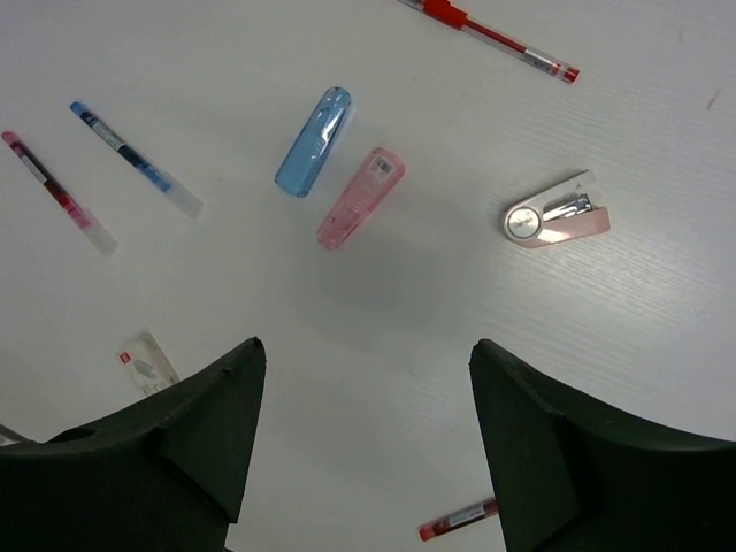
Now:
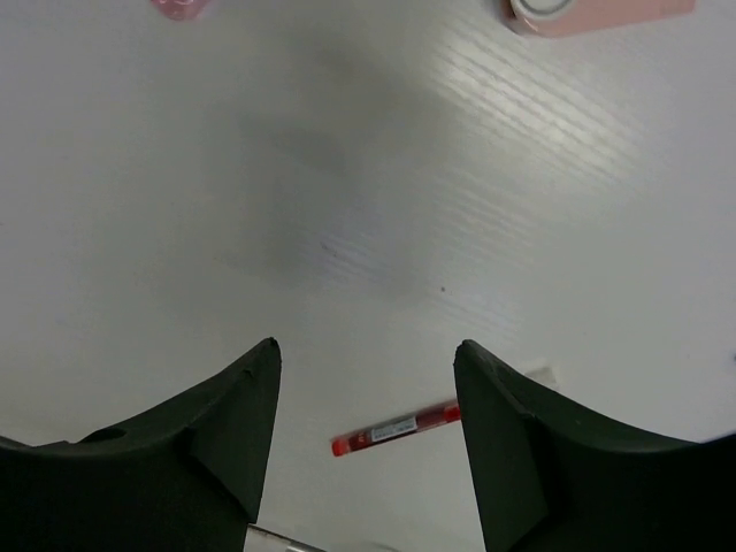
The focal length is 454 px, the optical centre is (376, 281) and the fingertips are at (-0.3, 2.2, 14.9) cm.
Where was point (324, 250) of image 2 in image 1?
[411, 375]
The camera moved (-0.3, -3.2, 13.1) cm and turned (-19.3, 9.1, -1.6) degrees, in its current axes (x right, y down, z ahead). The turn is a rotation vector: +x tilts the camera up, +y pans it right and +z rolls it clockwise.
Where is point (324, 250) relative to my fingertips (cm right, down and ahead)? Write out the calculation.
Same point in image 1: (411, 375)
Lens distortion: small
Corrected for the turn = (411, 375) rotated by (19.3, -9.1, 1.6) degrees = (338, 220)
Disparity in y = 220 - 250 = -30 px
Pixels from centre = 220 - 281 = -61 px
Depth = (focal length · move down - pixels from centre · move ahead) / disparity = (454 · (-3.2) - (-61) · 13.1) / (-30) = (-1452.8 - (-799.1)) / (-30) = -653.7 / (-30) = 21.8 cm
Right of the camera = (x - centre x) · depth / focal length = (324 - 376) · 21.8 / 454 = -2.5 cm
Down from the camera = (y - centre y) · depth / focal length = (250 - 281) · 21.8 / 454 = -1.5 cm
From the fingertips = (right, down, depth) - fingertips = (-2.5, -1.5, 21.8) - (-0.3, 2.2, 14.9) = (-2.2, -3.7, 6.9) cm
If I closed now, would that point be between the fingertips? no
